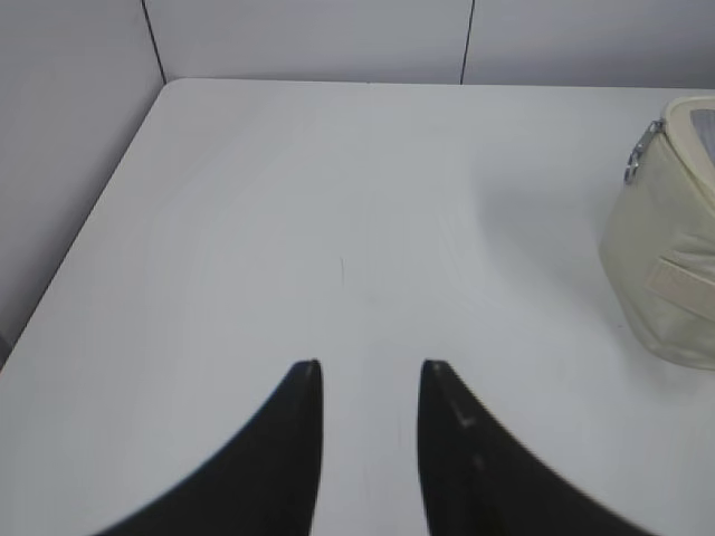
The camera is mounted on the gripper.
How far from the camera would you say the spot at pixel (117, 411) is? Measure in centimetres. 38.3 cm.
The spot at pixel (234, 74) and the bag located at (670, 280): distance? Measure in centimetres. 57.4 cm.
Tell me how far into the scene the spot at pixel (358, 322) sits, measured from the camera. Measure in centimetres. 43.6 cm.
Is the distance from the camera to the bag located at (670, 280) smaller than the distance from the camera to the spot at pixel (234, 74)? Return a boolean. True
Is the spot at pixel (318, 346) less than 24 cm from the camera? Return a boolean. False
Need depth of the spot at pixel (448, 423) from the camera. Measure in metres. 0.090 m.
